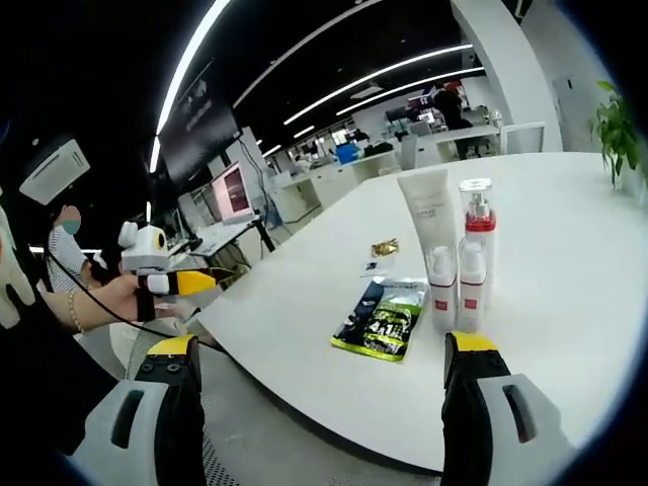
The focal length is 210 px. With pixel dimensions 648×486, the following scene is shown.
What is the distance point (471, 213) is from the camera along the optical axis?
0.190 meters

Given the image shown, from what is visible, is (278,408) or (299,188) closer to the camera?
(278,408)

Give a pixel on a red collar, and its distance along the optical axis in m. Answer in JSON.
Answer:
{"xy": [481, 222], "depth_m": 0.180}

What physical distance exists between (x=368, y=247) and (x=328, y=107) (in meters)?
5.961

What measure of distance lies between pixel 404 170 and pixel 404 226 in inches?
70.44

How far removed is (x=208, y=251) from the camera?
723 mm

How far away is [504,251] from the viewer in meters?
0.279

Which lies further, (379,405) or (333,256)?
(333,256)

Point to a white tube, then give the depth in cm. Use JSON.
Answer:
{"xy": [425, 218], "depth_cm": 22.5}

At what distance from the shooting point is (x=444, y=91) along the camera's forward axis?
2817 mm

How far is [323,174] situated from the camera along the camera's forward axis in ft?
9.960

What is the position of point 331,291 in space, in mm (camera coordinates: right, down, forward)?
(22, 94, 425)

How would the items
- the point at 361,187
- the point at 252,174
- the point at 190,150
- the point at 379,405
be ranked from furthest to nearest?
the point at 252,174
the point at 361,187
the point at 190,150
the point at 379,405

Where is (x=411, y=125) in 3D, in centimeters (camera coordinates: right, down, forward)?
(176.6, -231.8, 343.5)

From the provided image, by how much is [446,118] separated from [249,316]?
442.9cm

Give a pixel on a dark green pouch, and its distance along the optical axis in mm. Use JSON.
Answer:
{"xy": [383, 322], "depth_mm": 289}

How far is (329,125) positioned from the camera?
535.8cm

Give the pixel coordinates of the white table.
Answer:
(567,263)

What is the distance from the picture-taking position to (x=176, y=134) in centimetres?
72.3

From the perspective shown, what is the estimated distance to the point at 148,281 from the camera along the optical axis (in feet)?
0.660

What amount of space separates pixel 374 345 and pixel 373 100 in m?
6.429
